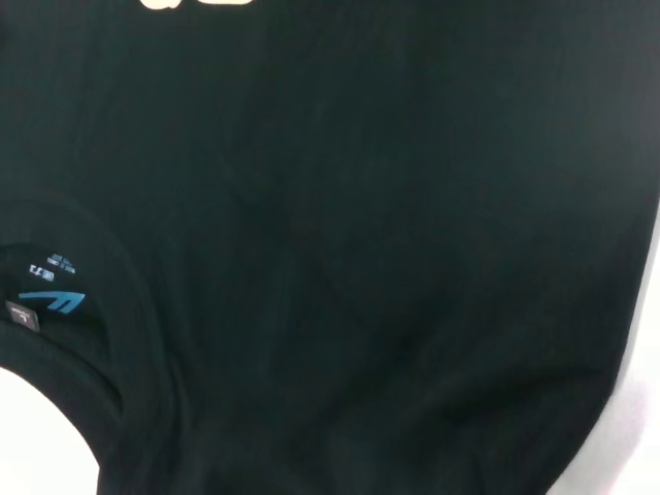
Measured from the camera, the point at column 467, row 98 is 208 millimeters away.
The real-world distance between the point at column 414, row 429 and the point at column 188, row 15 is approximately 192 millimeters.
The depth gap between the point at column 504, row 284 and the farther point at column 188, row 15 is 68 millimeters.
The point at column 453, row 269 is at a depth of 209 millimeters.
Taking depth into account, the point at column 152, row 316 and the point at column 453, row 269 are 136 millimeters apart.
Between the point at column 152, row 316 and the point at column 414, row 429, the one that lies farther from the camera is the point at column 152, row 316.
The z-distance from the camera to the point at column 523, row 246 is 198 millimeters.
